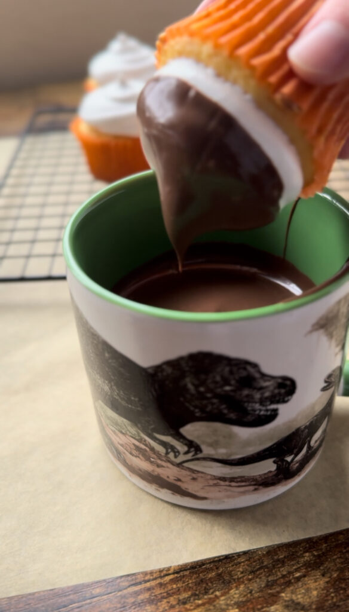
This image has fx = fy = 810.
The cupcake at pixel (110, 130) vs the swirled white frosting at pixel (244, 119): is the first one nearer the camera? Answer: No.
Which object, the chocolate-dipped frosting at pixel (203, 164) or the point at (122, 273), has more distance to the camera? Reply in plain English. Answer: Between the chocolate-dipped frosting at pixel (203, 164) and the point at (122, 273), the one lying at greater depth is the point at (122, 273).
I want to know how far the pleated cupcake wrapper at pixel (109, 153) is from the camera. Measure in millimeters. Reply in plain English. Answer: From where the picture was taken, the pleated cupcake wrapper at pixel (109, 153) is about 501 millimeters away.
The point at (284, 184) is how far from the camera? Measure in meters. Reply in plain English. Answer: The point at (284, 184) is at a depth of 0.244 meters.
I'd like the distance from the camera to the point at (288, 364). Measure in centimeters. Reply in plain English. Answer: Measured from the camera, the point at (288, 364) is 25.4 centimeters away.
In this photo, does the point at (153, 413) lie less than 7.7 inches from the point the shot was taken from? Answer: No.
